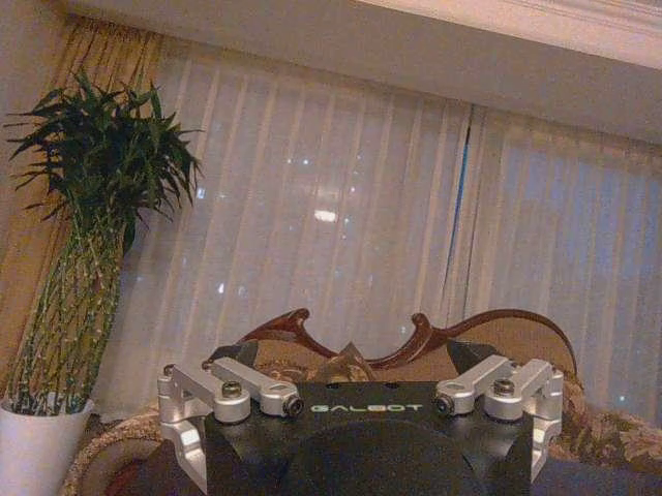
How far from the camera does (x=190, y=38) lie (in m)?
2.447

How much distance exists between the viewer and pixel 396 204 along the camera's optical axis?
8.657 ft

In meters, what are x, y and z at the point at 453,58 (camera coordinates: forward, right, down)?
(2.096, 0.626, -1.009)

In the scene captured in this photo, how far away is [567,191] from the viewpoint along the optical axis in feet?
9.116

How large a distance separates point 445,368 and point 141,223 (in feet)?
6.392

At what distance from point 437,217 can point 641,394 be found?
1768 millimetres

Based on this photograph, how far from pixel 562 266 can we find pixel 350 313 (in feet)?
4.797

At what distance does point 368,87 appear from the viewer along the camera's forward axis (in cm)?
269.5

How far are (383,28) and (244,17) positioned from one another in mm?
725

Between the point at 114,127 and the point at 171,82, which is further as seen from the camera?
the point at 171,82

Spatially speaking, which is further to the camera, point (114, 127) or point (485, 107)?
point (485, 107)

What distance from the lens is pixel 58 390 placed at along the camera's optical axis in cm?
170.8

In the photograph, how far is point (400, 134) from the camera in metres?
2.682

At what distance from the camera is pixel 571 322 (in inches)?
105.24

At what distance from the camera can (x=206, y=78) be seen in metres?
2.619

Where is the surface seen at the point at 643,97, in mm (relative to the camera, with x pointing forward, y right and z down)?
(2099, 1615, -808)

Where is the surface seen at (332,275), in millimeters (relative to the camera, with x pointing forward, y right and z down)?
(2582, 0, 139)

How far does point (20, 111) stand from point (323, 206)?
1.779 meters

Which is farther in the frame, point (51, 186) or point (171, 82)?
point (171, 82)

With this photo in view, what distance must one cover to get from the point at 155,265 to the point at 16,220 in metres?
0.779

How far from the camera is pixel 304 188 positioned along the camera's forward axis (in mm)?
2605
